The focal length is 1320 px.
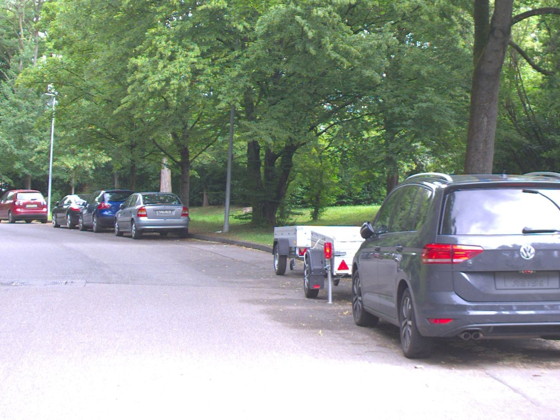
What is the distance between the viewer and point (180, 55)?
3565 cm

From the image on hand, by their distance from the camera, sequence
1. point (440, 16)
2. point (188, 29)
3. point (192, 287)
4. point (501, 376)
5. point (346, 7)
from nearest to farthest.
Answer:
point (501, 376), point (192, 287), point (346, 7), point (188, 29), point (440, 16)

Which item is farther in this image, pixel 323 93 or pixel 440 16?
pixel 440 16

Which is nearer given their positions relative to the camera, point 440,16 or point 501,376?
point 501,376

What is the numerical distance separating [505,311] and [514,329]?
19 cm

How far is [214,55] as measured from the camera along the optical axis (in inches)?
1447

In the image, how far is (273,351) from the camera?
12.1 metres

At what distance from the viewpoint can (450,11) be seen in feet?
119

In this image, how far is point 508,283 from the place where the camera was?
414 inches

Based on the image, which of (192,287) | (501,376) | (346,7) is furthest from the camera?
(346,7)

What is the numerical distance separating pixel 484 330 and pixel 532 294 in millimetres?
521

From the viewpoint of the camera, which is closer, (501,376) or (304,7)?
(501,376)

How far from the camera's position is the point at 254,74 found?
118 feet

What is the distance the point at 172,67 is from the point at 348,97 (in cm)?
610

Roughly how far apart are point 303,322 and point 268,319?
0.44 m

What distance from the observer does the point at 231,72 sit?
120 feet

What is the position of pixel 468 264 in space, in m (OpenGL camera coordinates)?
(1.56, -0.45, -10.94)

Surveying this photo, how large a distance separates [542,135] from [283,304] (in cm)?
2867

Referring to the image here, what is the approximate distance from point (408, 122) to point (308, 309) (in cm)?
2021

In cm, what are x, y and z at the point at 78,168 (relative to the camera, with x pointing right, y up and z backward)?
(-1135, 232, -7409)

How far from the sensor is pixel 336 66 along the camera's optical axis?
3446 cm

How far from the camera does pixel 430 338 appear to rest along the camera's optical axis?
11276 mm

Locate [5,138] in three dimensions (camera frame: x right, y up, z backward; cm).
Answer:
(-1527, 394, -7317)
